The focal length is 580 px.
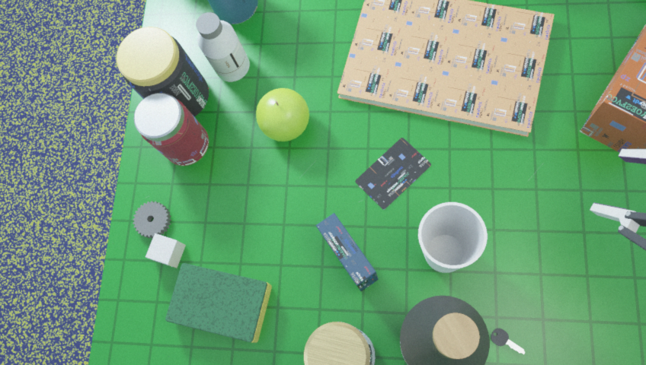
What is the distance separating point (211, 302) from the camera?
69.3 centimetres

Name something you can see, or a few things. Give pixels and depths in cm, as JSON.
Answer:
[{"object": "sponge", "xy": [219, 303], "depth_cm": 69.2}, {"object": "key", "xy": [504, 340], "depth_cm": 66.5}, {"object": "book", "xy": [449, 61], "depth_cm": 76.0}, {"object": "bottle", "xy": [446, 333], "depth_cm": 39.2}]

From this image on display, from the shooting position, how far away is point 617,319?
659mm

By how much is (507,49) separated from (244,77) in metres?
0.355

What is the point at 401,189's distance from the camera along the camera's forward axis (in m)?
0.734

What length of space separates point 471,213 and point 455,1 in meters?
0.329

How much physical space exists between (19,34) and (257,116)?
1442mm

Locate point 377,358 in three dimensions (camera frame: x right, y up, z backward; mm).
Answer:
(64, -206, -680)

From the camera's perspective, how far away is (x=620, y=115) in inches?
25.32

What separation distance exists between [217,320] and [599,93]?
0.553 m

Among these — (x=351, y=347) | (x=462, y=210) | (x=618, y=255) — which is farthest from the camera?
(x=618, y=255)

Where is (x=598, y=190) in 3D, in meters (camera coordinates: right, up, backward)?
(0.333, -0.010, -0.703)

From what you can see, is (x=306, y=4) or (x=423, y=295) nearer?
(x=423, y=295)

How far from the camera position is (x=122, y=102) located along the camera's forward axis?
1.705 meters

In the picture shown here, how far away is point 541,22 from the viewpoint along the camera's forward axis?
2.489 feet

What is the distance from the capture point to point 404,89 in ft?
2.482

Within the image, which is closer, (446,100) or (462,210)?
(462,210)

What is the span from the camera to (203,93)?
783 mm
